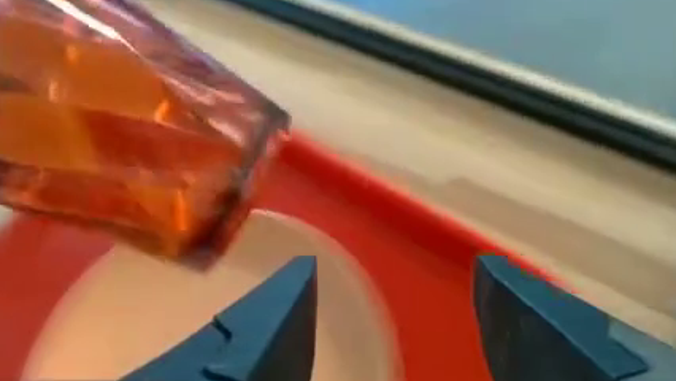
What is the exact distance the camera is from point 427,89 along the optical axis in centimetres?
44.2

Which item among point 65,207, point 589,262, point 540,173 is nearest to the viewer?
point 65,207

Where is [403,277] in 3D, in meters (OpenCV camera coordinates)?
(0.048, 0.062, 0.369)

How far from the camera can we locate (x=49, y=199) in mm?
168

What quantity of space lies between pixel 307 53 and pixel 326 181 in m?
0.15

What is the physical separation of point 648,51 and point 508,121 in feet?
4.22

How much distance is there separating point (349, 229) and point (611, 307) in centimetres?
18.7

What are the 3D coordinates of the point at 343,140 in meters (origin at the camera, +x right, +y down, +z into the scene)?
(0.005, -0.042, 0.437)

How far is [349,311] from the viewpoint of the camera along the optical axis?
0.34m

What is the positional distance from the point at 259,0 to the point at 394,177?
0.25m

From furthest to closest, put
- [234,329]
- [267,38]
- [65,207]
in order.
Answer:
1. [267,38]
2. [65,207]
3. [234,329]

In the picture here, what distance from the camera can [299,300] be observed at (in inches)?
3.24

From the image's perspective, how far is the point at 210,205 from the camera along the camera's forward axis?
0.16 meters

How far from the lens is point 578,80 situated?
1418 mm

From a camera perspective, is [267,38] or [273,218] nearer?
[273,218]

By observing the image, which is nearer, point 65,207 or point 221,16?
point 65,207

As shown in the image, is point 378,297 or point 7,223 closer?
point 378,297

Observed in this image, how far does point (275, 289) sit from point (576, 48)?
5.286 feet

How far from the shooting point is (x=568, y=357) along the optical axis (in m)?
0.07

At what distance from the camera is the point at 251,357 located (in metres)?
0.06

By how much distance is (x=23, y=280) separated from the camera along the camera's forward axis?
1.447ft

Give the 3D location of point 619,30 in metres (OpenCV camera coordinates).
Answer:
(0.820, -0.464, 1.461)

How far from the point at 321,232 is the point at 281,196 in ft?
0.16
